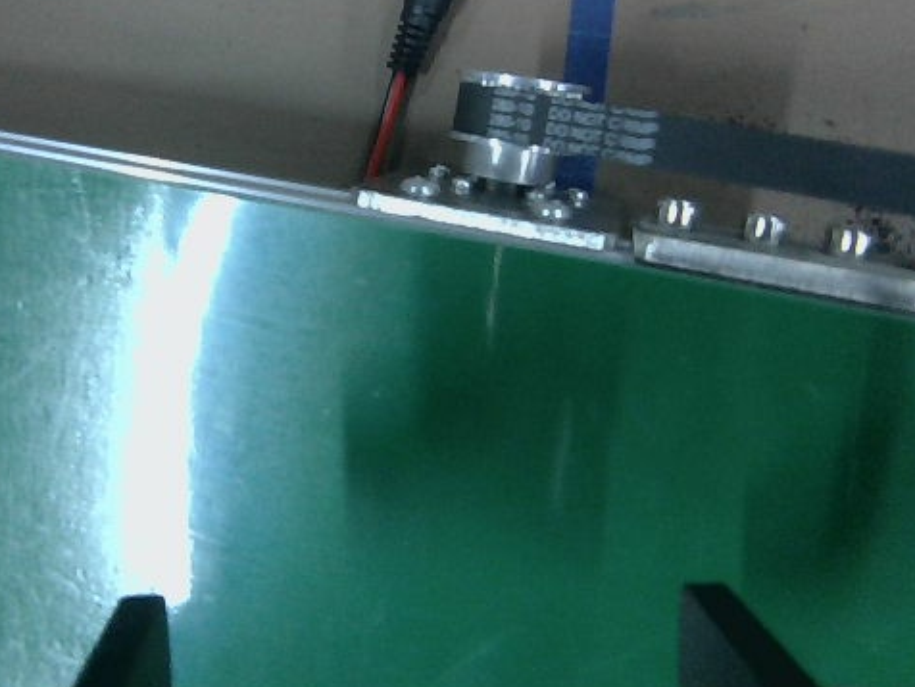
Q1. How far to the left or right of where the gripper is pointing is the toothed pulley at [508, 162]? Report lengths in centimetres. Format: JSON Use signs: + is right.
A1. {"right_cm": 2.0}

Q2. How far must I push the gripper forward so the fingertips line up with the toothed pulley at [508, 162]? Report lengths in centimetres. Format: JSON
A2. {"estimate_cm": 3.0}

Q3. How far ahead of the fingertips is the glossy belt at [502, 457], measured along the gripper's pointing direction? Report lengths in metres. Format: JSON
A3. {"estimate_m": 0.008}

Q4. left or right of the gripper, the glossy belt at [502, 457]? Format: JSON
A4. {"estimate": "right"}

